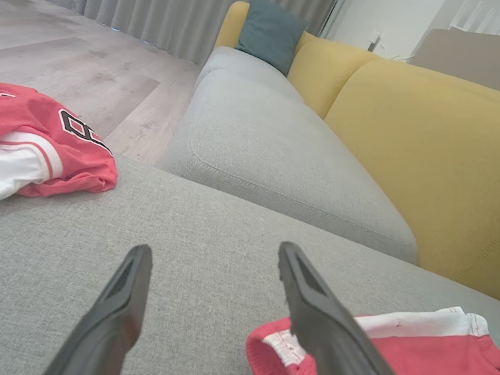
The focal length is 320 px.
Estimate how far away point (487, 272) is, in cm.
61.6
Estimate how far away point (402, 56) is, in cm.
167.8
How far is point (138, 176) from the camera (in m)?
0.377
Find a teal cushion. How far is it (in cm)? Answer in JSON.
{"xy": [273, 28], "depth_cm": 240.6}
